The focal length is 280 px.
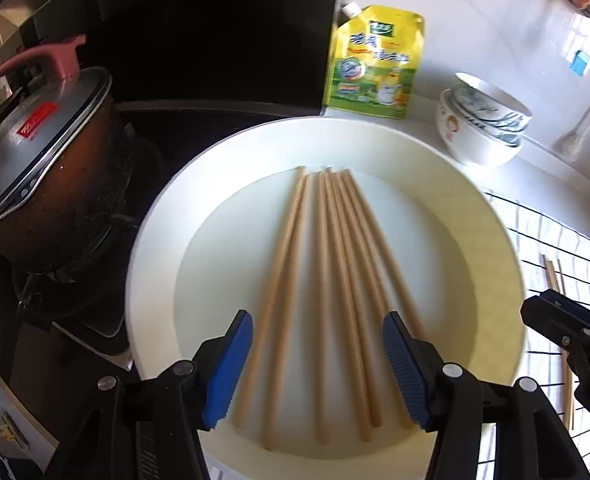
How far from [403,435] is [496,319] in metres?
0.119

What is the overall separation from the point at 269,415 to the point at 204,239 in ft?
0.496

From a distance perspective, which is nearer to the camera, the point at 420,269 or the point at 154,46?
the point at 420,269

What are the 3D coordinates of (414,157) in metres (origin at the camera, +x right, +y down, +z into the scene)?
(0.112, -0.079, 0.234)

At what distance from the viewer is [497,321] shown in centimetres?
16.9

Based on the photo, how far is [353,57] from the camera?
0.318 m

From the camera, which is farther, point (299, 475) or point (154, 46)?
point (154, 46)

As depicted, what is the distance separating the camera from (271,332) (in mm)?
190

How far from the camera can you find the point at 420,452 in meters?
0.123

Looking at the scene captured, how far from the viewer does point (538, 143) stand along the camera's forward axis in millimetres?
335

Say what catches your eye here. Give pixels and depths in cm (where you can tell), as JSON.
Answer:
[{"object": "white plate", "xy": [158, 259], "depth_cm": 18.5}, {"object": "lidded dark pot", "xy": [37, 170]}]

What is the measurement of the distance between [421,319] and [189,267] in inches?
7.67

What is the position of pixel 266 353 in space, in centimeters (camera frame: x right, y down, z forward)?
(-2.1, 8.0, 18.3)

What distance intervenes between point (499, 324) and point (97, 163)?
339 millimetres

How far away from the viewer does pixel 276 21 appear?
9.97 inches

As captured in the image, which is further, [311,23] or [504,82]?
[504,82]

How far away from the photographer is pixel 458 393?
57mm

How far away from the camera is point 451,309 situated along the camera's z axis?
20.1cm
